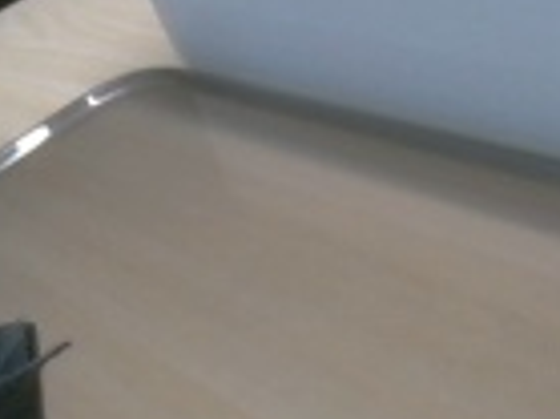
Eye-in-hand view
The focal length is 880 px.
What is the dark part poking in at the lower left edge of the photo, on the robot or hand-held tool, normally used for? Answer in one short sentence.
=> It is normally used for gripping and holding objects.
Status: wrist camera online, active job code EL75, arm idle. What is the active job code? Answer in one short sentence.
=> The active job code is EL75.
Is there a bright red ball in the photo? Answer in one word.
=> No
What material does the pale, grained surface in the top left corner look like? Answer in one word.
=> Wood
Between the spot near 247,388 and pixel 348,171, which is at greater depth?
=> pixel 348,171
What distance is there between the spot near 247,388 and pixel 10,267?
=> 0.122 meters
